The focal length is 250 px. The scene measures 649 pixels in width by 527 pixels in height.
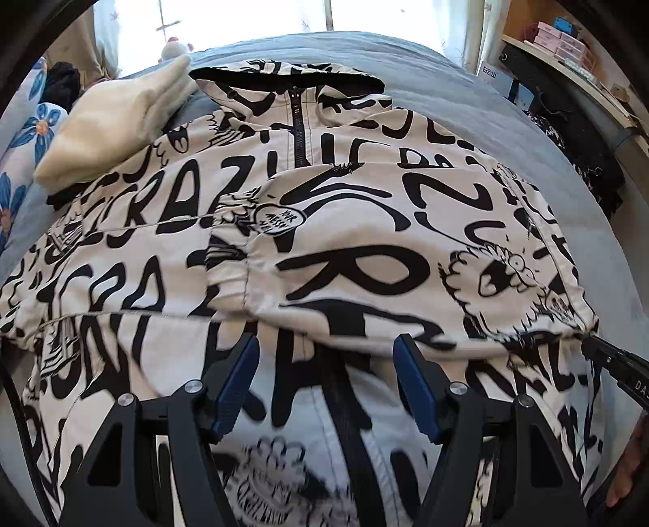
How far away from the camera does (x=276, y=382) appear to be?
0.130 meters

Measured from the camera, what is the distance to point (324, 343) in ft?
0.458

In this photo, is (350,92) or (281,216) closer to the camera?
(281,216)

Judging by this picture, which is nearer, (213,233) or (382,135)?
(213,233)

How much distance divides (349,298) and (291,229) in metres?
0.072

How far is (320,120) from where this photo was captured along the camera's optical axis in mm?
254

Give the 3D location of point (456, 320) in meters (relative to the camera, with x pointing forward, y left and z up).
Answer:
(0.146, -0.087, -0.028)

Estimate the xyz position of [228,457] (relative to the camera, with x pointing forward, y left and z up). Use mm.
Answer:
(96, 47, -90)

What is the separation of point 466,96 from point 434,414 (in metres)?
0.608

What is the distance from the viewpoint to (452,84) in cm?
40.4

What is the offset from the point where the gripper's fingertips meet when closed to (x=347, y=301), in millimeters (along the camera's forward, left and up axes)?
(20, -15, 20)

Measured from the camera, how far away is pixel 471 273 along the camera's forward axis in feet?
0.541

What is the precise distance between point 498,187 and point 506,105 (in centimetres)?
47.5

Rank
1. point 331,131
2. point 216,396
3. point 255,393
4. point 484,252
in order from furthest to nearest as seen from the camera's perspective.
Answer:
point 331,131 > point 484,252 > point 255,393 > point 216,396

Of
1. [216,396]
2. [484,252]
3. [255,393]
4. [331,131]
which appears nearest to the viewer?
[216,396]

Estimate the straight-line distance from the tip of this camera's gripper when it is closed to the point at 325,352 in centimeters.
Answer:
1.2

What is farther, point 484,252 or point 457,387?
point 484,252

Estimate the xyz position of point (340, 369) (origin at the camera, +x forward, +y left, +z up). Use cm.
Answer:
(13.3, -1.0, -5.1)

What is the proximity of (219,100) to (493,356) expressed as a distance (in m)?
0.391

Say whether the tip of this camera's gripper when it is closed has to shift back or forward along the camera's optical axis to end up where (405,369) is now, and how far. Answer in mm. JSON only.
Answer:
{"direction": "back", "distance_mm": 37}

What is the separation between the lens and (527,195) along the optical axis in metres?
0.223

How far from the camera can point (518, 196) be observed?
0.220 m

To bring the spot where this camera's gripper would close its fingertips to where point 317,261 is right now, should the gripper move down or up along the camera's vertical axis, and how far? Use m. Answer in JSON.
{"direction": "up", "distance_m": 0.046}

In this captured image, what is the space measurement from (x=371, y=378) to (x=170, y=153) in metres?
0.302

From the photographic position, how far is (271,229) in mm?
186

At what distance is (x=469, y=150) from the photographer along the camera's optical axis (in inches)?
10.12
